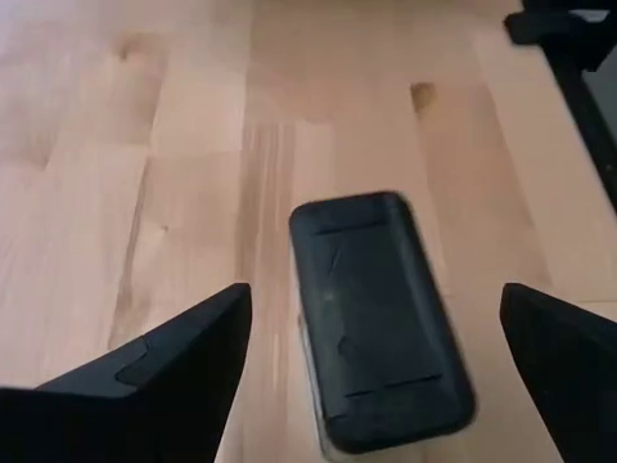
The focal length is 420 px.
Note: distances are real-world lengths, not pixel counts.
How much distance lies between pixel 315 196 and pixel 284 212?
1.7cm

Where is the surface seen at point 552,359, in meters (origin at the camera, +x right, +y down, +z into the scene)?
(0.049, 0.026, 0.080)

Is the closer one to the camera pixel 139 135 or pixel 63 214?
pixel 63 214

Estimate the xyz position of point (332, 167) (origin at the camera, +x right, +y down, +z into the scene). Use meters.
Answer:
(0.012, -0.032, 0.210)

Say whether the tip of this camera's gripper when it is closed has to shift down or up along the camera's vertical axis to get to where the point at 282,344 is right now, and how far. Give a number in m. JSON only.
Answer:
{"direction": "down", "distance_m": 0.024}

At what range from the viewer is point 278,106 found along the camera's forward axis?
0.759ft

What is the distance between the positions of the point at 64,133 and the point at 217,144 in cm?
7.9

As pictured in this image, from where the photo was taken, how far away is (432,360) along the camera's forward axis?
0.262 feet

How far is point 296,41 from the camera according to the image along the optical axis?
26.0 cm

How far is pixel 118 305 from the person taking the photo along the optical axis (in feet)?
0.572

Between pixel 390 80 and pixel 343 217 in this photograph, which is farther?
pixel 390 80

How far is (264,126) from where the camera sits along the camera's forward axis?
0.224m

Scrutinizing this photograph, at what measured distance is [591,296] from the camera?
0.572ft

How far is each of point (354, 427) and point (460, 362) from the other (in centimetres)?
2.5

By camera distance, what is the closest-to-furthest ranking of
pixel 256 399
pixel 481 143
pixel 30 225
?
pixel 256 399
pixel 30 225
pixel 481 143

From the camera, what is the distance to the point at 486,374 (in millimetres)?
158

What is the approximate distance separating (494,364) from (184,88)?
8.30 inches

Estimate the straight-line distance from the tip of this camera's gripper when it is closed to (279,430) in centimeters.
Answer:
7.2

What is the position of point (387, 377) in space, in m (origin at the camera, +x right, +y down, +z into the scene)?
(0.015, 0.028, 0.079)

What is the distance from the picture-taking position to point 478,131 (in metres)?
0.222

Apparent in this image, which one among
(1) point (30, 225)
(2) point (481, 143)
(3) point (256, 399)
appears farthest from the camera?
(2) point (481, 143)

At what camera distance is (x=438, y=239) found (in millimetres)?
189

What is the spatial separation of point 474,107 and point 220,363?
0.683 feet

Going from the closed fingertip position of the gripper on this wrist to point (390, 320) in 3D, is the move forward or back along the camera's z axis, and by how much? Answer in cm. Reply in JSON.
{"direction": "back", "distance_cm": 2.4}

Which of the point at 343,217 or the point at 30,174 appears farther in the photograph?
the point at 30,174

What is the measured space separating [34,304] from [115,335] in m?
0.037

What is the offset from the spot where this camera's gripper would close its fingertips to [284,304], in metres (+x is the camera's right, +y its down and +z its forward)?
(-0.027, 0.010, 0.066)
